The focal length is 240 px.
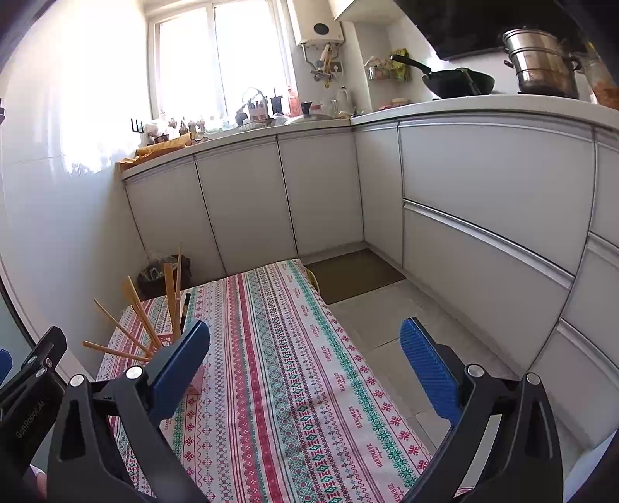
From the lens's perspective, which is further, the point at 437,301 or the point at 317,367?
the point at 437,301

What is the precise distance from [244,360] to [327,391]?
17.7 centimetres

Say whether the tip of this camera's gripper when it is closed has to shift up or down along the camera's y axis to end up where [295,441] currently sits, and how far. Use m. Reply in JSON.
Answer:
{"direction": "down", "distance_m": 0.221}

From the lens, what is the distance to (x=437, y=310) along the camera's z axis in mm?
859

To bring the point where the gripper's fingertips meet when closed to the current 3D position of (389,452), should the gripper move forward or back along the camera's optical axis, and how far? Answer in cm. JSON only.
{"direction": "forward", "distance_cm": 8.8}

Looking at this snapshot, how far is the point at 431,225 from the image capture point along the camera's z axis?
771 mm

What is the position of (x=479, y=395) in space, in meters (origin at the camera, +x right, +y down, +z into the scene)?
(0.055, 0.044, 0.050)

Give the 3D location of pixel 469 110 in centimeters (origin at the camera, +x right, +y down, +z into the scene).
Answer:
(43.3, -38.3, 42.8)

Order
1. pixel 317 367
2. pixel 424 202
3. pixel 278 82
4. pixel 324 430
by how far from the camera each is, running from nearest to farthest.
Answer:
pixel 324 430, pixel 317 367, pixel 424 202, pixel 278 82

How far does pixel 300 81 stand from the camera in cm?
137.5

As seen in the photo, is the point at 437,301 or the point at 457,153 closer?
the point at 457,153

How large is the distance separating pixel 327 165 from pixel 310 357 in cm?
98.2

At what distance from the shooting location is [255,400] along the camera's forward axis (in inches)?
13.16

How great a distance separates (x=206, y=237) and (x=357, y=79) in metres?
1.409

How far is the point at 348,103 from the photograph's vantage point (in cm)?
138.4

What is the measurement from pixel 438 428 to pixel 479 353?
32.5 cm

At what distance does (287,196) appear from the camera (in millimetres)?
1154

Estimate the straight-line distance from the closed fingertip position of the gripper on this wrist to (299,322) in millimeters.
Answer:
386

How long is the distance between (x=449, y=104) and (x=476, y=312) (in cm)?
65.2

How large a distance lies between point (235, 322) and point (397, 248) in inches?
31.82

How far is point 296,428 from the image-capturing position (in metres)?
0.282

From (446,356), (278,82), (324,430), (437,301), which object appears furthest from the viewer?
(278,82)

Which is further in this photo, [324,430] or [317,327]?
[317,327]

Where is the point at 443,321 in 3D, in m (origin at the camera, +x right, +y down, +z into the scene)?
(0.539, 0.254, 0.793)

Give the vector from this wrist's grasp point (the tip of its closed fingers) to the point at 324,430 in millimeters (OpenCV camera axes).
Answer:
(26, 209, 142)

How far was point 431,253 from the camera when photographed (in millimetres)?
813

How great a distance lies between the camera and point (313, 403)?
31.6cm
